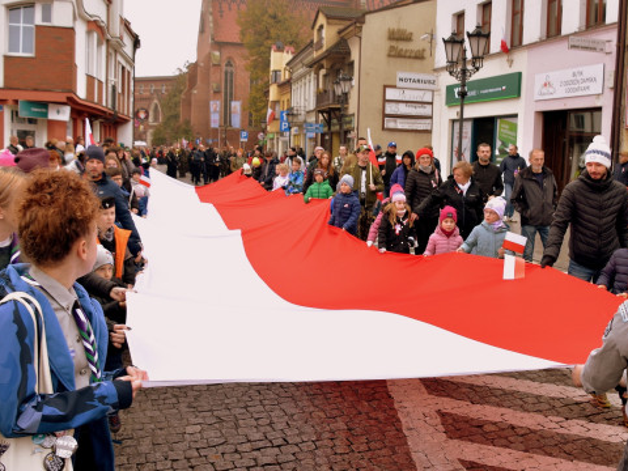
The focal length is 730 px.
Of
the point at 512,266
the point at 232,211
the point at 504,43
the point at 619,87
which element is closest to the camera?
the point at 512,266

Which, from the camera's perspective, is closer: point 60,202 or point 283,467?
point 60,202

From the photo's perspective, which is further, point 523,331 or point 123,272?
point 123,272

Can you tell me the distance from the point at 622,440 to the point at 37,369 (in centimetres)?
440

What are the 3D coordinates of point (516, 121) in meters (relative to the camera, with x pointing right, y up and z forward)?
(6.36, 3.60, 22.76)

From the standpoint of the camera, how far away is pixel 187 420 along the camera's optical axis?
5.73 meters

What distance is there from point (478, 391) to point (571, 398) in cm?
80

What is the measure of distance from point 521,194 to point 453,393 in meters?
4.97

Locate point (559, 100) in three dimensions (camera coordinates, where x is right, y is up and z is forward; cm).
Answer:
(685, 378, 2014)

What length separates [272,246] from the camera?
904 centimetres

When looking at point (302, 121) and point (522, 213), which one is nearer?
point (522, 213)

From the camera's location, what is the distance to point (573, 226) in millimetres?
7142

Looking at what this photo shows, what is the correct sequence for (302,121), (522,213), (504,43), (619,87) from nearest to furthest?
1. (522,213)
2. (619,87)
3. (504,43)
4. (302,121)

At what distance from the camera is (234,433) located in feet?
17.8

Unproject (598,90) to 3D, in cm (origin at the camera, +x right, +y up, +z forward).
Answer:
(717, 364, 1814)

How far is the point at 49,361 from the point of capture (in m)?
2.39

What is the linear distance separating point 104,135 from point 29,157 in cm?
3955

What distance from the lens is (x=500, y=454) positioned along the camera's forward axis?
4990 mm

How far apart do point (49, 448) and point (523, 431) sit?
158 inches

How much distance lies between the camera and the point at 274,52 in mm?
68023

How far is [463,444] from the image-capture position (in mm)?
5194

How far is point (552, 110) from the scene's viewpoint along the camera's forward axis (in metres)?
20.8

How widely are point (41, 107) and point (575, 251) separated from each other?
86.8ft
